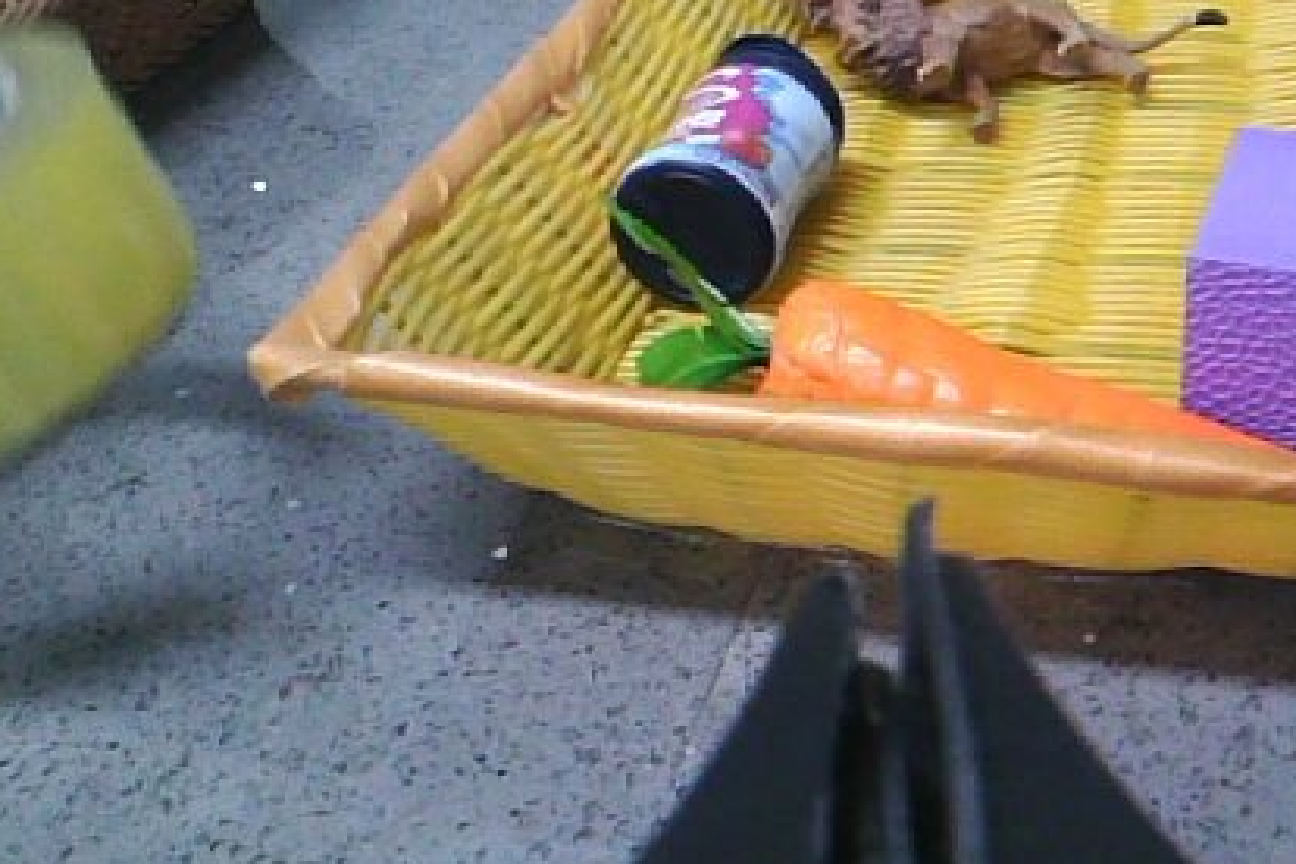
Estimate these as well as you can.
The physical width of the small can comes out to 45 mm.
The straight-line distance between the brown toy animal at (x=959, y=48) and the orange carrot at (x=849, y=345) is 178 mm.
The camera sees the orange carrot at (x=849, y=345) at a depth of 343 mm.
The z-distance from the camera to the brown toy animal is 495 mm.
